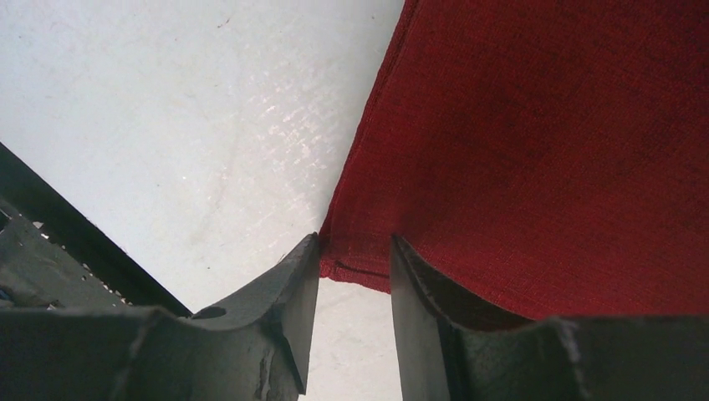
Range to point [378, 259] (cm)? A rough figure will do.
Answer:
16 centimeters
Tell me the distance from the camera to point [283, 131]. (in cm) A rough figure will do.
Answer:
14 centimeters
the depth at point [430, 295] (cm)? A rough figure will do.
Answer:
9 centimeters
Can you tell me whether point [328, 93] or point [367, 243] is closer to the camera?
Answer:
point [328, 93]
Estimate the true distance between point [591, 230] and point [378, 259]. (in cm) A rough figure will do.
Answer:
8 centimeters
Give the depth of point [191, 309] relative to the camera. (in cm) A rough figure will do.
Answer:
19 centimeters
